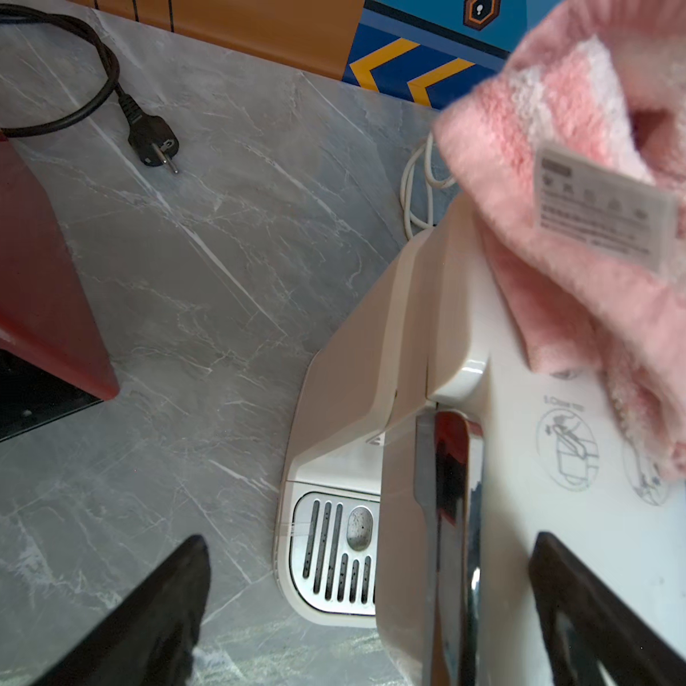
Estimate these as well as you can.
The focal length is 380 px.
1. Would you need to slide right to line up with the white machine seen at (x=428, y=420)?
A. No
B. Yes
B
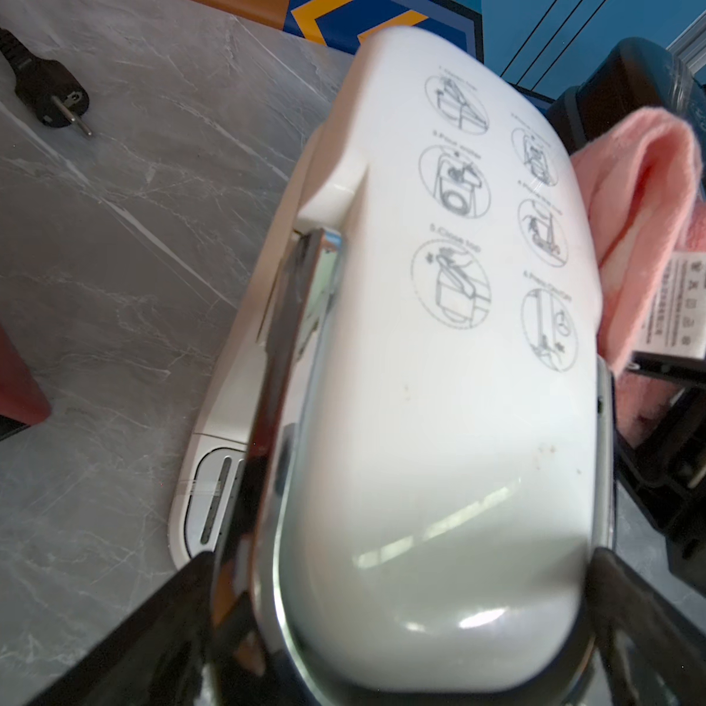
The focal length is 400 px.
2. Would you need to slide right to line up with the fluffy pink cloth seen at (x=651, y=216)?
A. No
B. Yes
B
